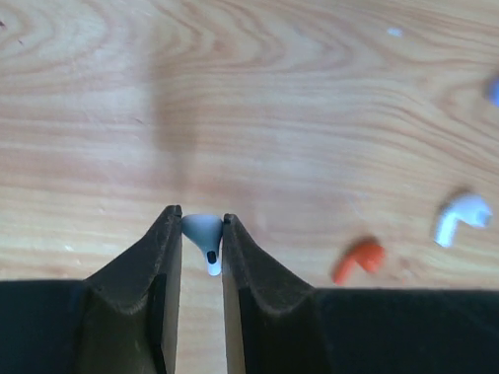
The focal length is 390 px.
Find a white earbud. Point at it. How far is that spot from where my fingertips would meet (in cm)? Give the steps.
Where the fingertips would meet: at (201, 219), depth ~ 14.9 cm
White earbud: at (469, 209), depth ~ 18.9 cm
Ahead = object depth - fingertip depth = 18.9 - 14.9 = 4.0 cm
Right of the fingertips ~ 13.3 cm
Down from the fingertips ~ 0.1 cm
Distance = sqrt(ahead**2 + right**2 + down**2) = sqrt(4.0**2 + 13.3**2 + 0.1**2) = 13.9 cm
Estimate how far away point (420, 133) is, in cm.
18.1
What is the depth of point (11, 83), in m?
0.16
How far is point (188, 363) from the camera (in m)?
0.24
